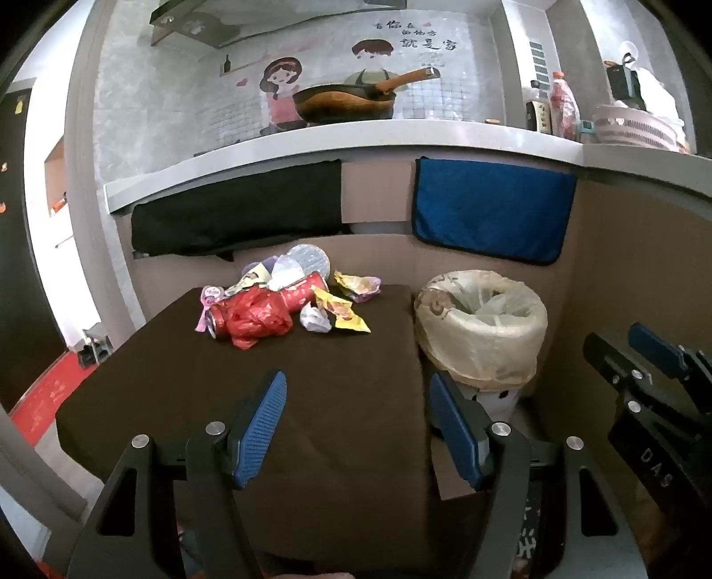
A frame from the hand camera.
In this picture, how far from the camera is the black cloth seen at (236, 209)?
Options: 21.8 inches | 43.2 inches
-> 21.8 inches
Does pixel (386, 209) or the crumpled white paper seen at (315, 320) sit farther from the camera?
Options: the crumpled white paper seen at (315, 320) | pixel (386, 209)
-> pixel (386, 209)
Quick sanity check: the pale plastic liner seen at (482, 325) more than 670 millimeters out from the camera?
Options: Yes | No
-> No
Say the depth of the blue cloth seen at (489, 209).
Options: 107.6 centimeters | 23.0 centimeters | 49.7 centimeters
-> 49.7 centimeters
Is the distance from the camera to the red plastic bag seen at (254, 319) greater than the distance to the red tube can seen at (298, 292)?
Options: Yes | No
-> No
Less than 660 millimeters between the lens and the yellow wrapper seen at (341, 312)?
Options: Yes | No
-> Yes
